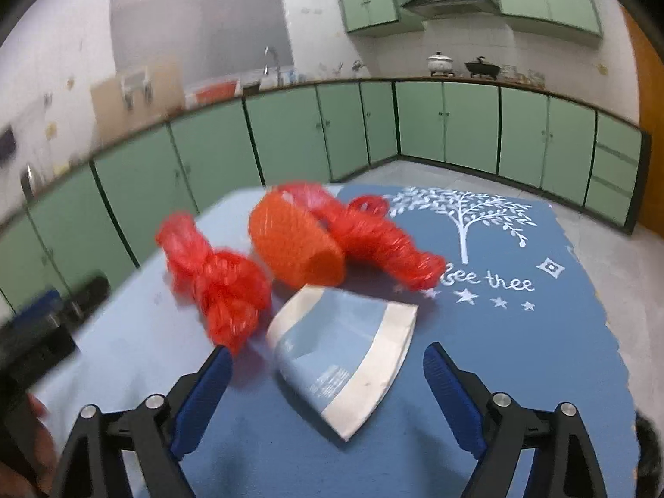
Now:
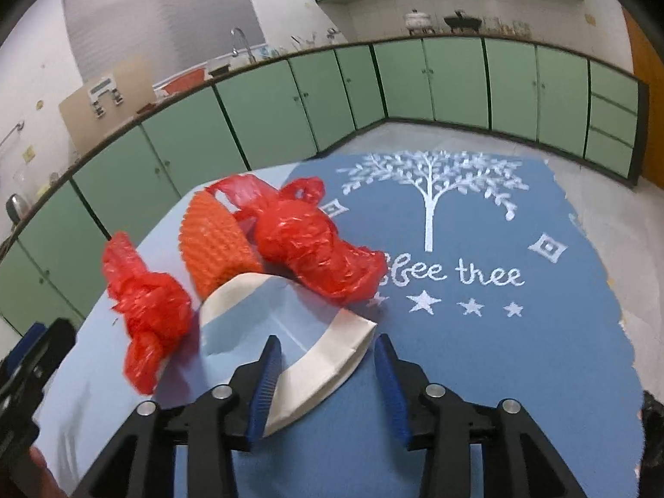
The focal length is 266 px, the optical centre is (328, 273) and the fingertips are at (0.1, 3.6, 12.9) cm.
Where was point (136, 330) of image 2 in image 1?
[222, 295]
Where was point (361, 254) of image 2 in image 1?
[428, 257]
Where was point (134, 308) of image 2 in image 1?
[220, 276]
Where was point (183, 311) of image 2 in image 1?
[263, 288]
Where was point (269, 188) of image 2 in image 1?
[333, 199]
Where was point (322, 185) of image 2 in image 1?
[386, 203]
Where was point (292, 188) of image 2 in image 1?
[360, 203]
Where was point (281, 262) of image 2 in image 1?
[366, 255]
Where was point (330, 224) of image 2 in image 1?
[405, 232]
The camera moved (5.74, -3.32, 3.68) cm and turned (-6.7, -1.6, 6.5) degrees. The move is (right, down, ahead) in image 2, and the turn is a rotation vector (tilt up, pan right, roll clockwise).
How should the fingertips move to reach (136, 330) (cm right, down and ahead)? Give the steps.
In image 1: (222, 295)
Lens distortion: too large to triangulate
Depth by eye ≈ 13.7 cm
Right of the camera ≈ -12.5 cm
Down from the camera ≈ 3.7 cm
From the fingertips = (right, down, depth) − fingertips = (-12.5, 3.7, 13.7) − (0.1, 3.6, 12.9) = (-12.6, 0.1, 0.8) cm
Would the fingertips close on that exact spot? no
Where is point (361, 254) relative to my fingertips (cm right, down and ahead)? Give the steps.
In image 1: (428, 257)
Lens distortion: too large to triangulate
Depth by eye ≈ 14.0 cm
Right of the camera = (x − centre x) × depth ÷ focal length = (361 − 328) × 14.0 ÷ 266 = 1.7 cm
Down from the camera = (y − centre y) × depth ÷ focal length = (254 − 273) × 14.0 ÷ 266 = -1.0 cm
From the fingertips = (right, down, depth) − fingertips = (1.7, -1.0, 14.0) − (0.1, 3.6, 12.9) = (1.6, -4.6, 1.1) cm
Would the fingertips close on that exact spot? no
